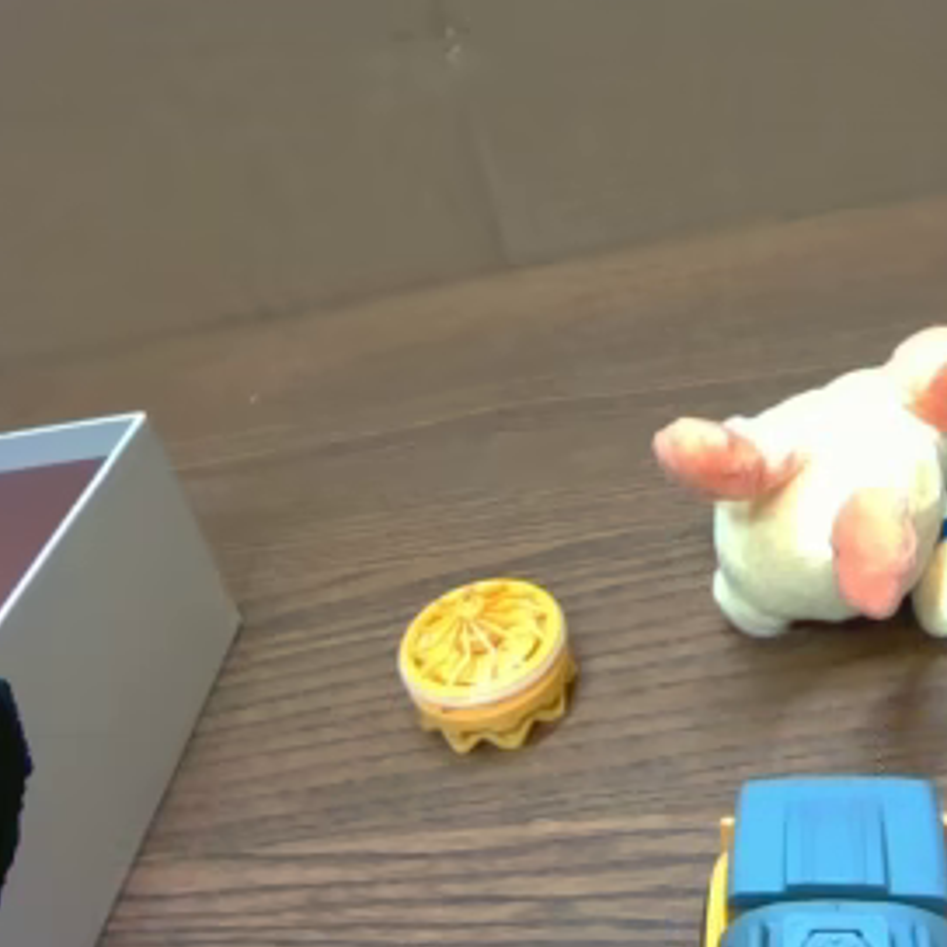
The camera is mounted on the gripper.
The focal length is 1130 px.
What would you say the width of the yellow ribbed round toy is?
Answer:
0.048 metres
